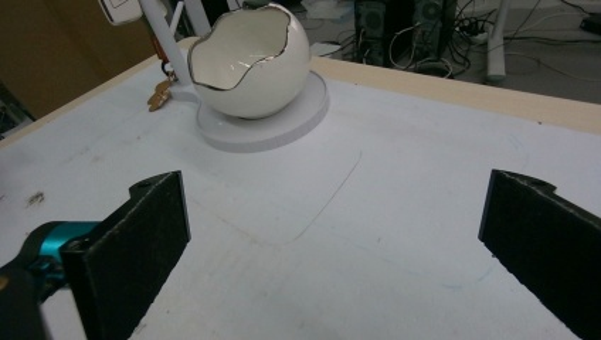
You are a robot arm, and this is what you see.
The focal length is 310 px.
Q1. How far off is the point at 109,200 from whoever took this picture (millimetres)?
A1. Roughly 322 mm.

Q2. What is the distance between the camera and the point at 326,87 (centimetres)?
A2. Roughly 37.6 cm.

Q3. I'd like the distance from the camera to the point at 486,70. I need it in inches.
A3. Roughly 55.1 in.

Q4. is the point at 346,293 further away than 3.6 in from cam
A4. Yes.

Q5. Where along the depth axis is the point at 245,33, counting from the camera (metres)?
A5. Roughly 0.368 m.

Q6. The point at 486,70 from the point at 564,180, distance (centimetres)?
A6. Roughly 140.3 cm.

